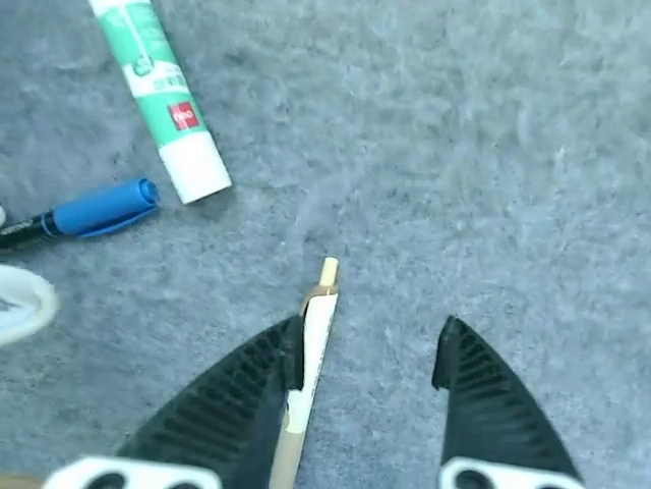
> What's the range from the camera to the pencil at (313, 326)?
I'd estimate 186 mm.
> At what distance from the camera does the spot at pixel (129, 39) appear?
The depth is 163 mm.
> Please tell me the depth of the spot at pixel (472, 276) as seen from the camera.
184 mm.
